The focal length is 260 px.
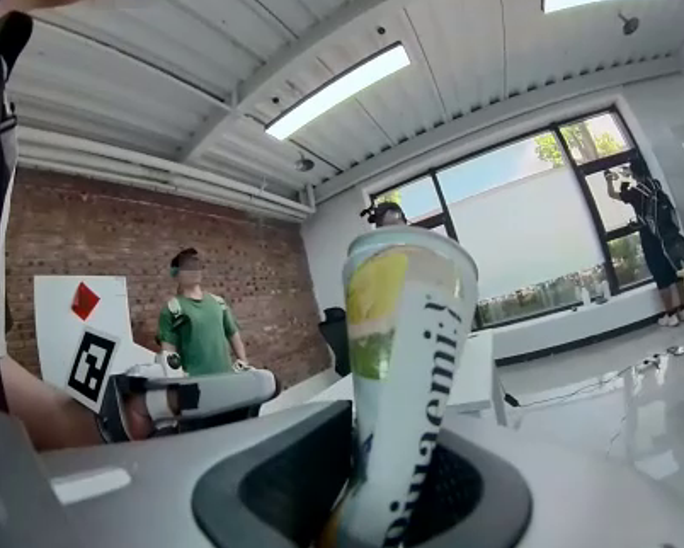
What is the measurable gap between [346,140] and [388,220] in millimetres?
1735

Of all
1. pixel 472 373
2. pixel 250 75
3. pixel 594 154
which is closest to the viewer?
pixel 472 373

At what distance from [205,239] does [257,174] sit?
1032 millimetres

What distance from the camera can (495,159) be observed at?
8.733 feet

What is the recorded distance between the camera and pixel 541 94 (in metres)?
1.98

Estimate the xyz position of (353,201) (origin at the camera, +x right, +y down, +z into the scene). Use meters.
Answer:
(0.141, -0.982, 3.408)

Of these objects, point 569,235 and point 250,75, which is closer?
point 250,75

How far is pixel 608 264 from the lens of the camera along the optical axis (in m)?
1.95

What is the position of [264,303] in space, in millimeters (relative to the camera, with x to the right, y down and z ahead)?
(-882, 335, 2879)

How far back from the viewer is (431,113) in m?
2.41

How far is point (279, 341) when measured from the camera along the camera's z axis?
2.90 m

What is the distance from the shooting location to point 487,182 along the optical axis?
272.8 centimetres

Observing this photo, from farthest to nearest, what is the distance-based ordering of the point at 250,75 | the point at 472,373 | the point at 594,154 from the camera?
the point at 594,154 → the point at 250,75 → the point at 472,373

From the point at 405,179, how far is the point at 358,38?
6.453 ft

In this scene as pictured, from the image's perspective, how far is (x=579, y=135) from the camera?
6.835 feet

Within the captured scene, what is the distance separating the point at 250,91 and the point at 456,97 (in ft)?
6.54

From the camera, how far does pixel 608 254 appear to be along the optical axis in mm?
1952

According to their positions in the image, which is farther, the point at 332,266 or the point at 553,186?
the point at 332,266

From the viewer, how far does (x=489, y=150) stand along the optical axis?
8.747 feet

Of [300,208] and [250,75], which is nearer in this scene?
[250,75]

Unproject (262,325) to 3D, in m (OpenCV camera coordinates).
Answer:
(-0.876, 0.567, 2.772)

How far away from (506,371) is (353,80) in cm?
289.9

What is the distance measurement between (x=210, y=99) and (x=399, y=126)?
6.309 feet
